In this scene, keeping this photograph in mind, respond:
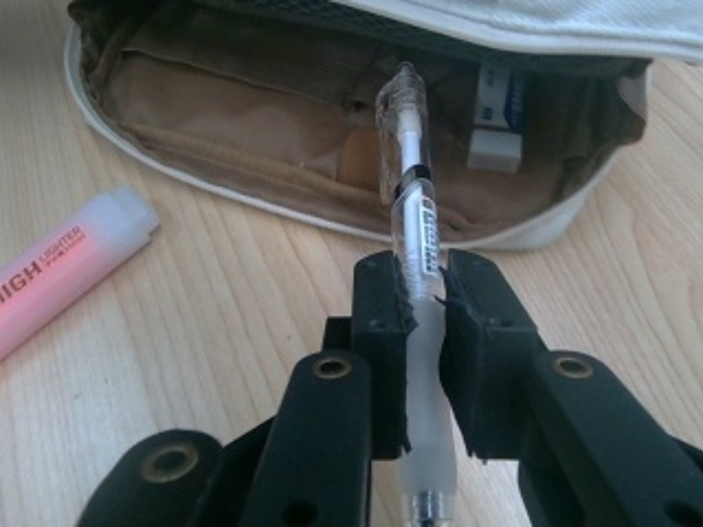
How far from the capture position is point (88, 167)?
202 millimetres

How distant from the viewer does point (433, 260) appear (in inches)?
3.70

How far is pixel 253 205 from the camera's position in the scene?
18.2 centimetres

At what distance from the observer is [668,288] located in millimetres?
153

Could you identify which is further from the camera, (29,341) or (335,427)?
(29,341)

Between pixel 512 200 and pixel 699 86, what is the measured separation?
103 mm

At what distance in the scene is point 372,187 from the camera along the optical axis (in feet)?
0.561

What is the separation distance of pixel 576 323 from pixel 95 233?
0.546ft

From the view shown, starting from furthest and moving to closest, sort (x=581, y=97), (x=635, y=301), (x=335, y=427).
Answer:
(x=581, y=97), (x=635, y=301), (x=335, y=427)

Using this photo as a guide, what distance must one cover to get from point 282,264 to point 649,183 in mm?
138

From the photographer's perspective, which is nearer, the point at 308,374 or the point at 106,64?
the point at 308,374

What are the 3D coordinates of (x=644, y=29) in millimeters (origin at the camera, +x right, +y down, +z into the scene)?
(68, -54, 106)

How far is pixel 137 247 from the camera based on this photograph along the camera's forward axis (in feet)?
0.583

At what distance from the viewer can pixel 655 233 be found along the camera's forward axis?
6.35 inches

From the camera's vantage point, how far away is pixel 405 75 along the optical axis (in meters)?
0.137

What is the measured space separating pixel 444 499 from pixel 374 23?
0.124 metres

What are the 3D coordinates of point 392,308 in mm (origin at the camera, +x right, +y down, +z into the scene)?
(7, 7, 79)
